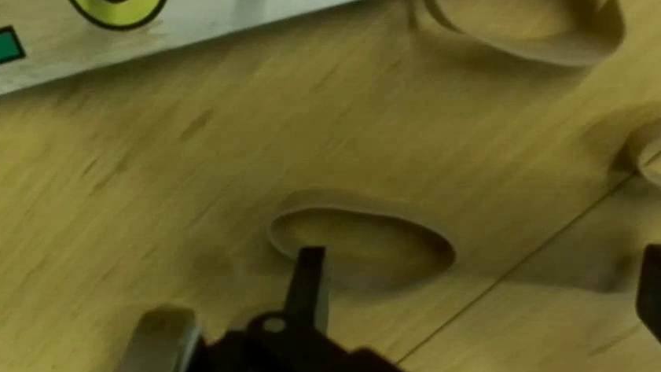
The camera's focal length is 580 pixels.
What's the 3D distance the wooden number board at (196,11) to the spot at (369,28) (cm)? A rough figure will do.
Approx. 4 cm
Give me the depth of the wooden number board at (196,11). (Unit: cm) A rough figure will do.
Approx. 14 cm
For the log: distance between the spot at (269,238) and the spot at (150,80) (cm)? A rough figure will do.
Approx. 6 cm
